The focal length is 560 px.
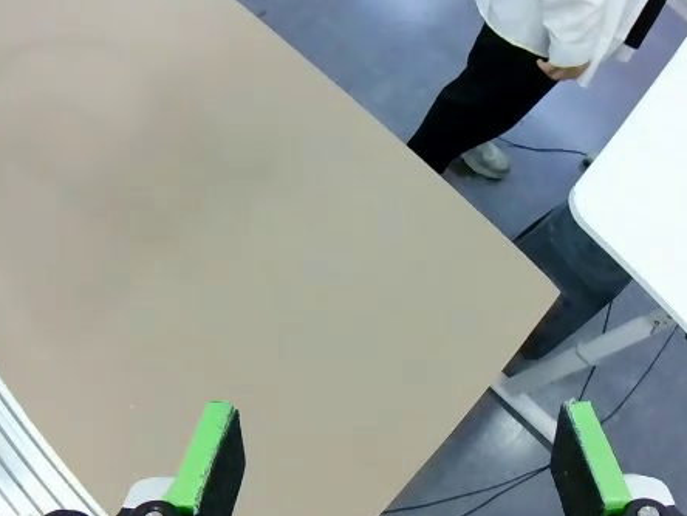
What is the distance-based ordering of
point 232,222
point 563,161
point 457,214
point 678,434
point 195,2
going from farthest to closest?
point 563,161 > point 678,434 > point 195,2 > point 457,214 > point 232,222

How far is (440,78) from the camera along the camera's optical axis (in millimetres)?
2047

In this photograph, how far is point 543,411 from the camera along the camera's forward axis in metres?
1.587

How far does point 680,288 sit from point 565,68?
483 millimetres

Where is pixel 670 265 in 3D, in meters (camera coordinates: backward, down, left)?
(-0.796, 0.010, -0.523)

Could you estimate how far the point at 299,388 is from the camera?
0.616 meters

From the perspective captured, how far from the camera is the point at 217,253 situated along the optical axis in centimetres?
66.4

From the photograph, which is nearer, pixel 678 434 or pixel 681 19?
pixel 678 434

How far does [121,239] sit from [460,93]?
35.87 inches

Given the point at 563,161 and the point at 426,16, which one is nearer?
the point at 563,161

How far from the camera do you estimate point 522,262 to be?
740 mm

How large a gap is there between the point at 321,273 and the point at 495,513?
1.141 m

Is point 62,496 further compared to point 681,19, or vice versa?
point 681,19

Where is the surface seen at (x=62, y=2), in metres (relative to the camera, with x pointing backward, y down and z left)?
(-0.784, -0.421, 0.469)

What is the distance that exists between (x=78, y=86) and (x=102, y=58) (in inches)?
2.38

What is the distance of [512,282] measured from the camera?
72.3 centimetres

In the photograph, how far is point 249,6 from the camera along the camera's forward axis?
6.687ft

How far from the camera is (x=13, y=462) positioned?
0.638m

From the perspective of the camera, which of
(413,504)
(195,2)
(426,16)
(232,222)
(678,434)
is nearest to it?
(232,222)

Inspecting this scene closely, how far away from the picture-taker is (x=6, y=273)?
0.603 meters

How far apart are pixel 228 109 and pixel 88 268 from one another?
28.8 centimetres

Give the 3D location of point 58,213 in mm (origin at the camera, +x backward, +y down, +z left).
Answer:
(-646, -58, 361)

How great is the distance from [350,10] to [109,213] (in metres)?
1.767
